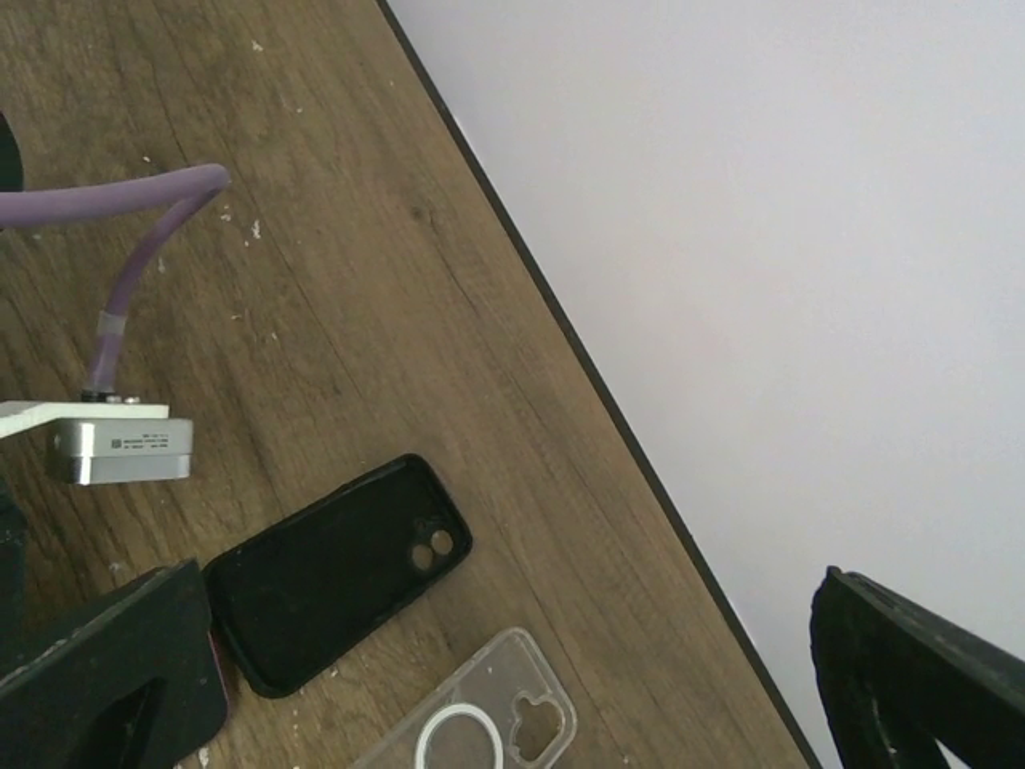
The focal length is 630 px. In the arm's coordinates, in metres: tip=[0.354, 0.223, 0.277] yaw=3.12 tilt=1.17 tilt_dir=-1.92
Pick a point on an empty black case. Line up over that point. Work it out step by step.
Empty black case: pixel (337, 569)
Where the gripper would land: (151, 745)
Error right in the picture ≈ 0.066 m
Error up in the picture ≈ 0.089 m
Picture right, in the arm's axes = (cos(yaw), sin(yaw)) = (cos(3.12), sin(3.12)) = (-1.000, 0.022)
Picture up, in the arm's axes = (-sin(yaw), cos(yaw)) = (-0.022, -1.000)
Move = error right × picture right + error up × picture up = 0.066 × (-1.000, 0.022) + 0.089 × (-0.022, -1.000) = (-0.068, -0.088) m
New position = tip + move = (0.354, 0.223) + (-0.068, -0.088) = (0.286, 0.135) m
Distance to move = √((-0.068)² + (-0.088)²) = 0.111 m
Lined up before the move (within 0.02 m)? 0.111 ≥ 0.02, so no
